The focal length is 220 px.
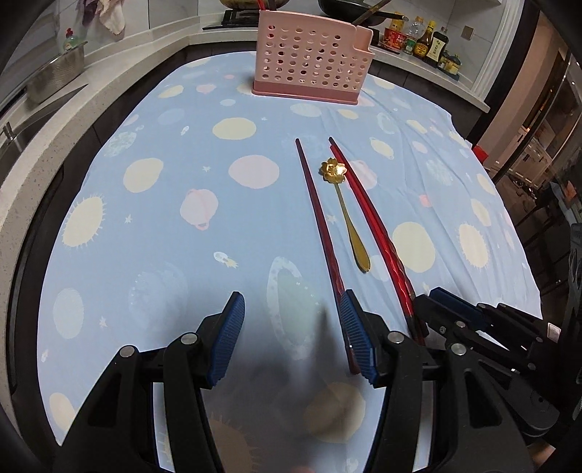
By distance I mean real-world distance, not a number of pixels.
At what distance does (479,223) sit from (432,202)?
0.098m

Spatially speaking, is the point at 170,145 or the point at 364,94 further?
the point at 364,94

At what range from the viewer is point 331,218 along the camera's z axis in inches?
7.62

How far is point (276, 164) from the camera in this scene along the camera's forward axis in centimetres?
21.8

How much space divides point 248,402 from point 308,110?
345 millimetres

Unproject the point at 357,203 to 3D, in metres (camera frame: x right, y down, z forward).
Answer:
(0.063, -0.031, 0.208)

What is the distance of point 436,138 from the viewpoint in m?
0.335

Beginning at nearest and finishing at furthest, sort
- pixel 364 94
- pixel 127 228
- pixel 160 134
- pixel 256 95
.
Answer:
pixel 127 228
pixel 160 134
pixel 256 95
pixel 364 94

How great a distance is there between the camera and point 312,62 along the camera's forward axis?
0.259 metres

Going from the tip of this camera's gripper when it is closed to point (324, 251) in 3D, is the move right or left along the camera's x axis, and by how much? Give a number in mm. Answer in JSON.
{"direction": "right", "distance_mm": 26}

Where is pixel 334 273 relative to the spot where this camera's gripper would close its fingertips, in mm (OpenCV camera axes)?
(33, -7, 35)

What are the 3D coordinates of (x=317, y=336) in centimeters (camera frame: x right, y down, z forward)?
(1.8, 6.8, 14.2)

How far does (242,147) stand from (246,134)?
0.027m

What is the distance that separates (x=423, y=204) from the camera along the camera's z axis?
0.225 m

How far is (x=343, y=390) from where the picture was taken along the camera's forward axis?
0.123 meters

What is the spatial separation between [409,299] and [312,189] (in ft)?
0.432

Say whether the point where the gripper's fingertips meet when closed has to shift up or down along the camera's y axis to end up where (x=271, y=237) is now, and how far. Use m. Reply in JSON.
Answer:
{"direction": "up", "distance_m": 0.034}

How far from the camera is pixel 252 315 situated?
0.144 m

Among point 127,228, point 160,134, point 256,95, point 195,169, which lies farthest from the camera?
point 256,95

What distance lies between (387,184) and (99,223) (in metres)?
0.306

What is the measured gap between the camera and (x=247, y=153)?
22.2 cm

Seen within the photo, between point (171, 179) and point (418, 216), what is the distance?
25.7 centimetres

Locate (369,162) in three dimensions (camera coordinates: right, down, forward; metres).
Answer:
(0.093, -0.088, 0.245)

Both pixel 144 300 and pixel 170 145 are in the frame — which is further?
pixel 170 145

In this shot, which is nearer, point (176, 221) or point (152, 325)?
point (152, 325)

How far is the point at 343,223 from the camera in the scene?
0.193m

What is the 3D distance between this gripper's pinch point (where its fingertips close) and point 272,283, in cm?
3.0
